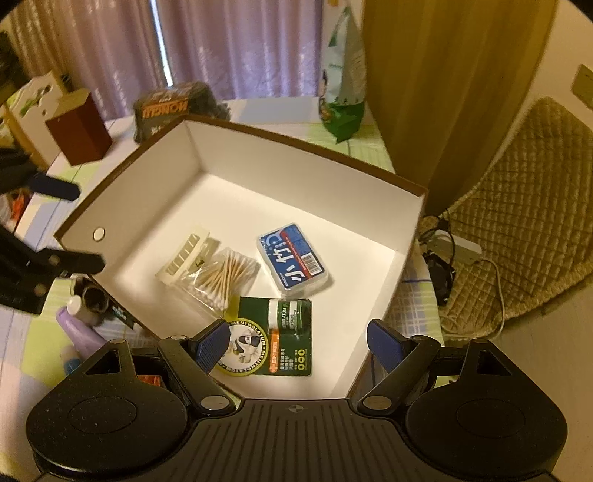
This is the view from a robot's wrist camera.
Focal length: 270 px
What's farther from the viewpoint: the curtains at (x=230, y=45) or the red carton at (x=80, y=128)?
the curtains

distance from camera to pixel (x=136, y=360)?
0.077 m

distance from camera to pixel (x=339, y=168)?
0.292 m

